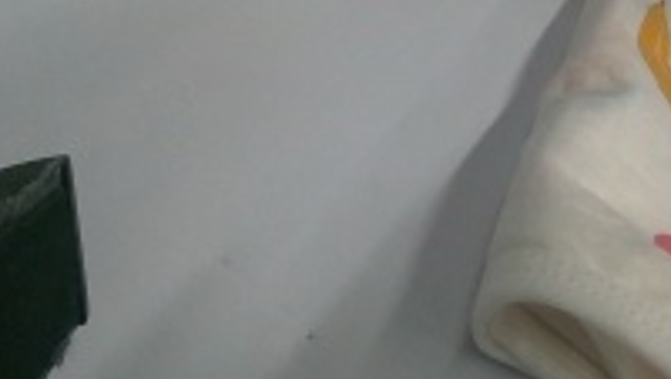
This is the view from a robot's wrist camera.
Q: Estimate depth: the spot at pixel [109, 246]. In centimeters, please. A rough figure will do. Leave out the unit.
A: 14
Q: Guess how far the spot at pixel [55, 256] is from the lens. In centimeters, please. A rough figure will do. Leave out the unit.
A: 8
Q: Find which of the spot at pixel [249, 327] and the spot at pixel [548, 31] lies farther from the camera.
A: spot at pixel [548, 31]
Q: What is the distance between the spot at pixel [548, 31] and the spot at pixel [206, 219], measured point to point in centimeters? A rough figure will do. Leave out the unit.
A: 11
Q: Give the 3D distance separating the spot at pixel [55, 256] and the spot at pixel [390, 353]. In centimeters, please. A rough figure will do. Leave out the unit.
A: 8
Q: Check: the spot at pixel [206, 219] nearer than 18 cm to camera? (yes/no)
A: yes
